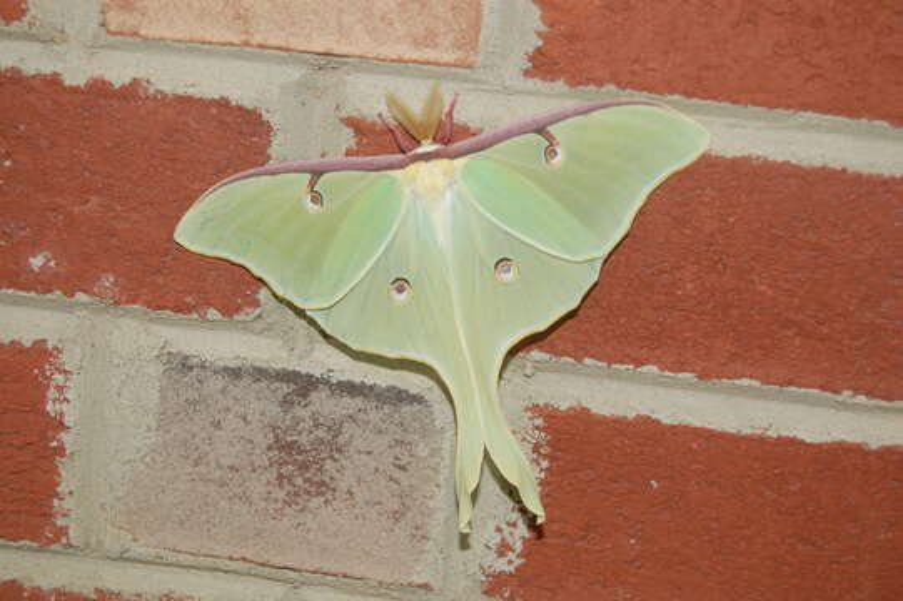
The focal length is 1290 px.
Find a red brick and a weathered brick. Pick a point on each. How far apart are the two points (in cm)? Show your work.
Red brick: pixel (745, 277), depth ≈ 34.1 cm
Weathered brick: pixel (287, 473), depth ≈ 36.1 cm
Difference across the image ≈ 13.5 cm
Depth difference = 36.1 − 34.1 = 2.0 cm
Distance = √(difference across the image² + depth difference²) = √(13.5² + 2.0²) = 13.6 cm
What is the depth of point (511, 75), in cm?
33.6
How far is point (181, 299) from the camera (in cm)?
35.3
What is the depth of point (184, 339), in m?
0.355
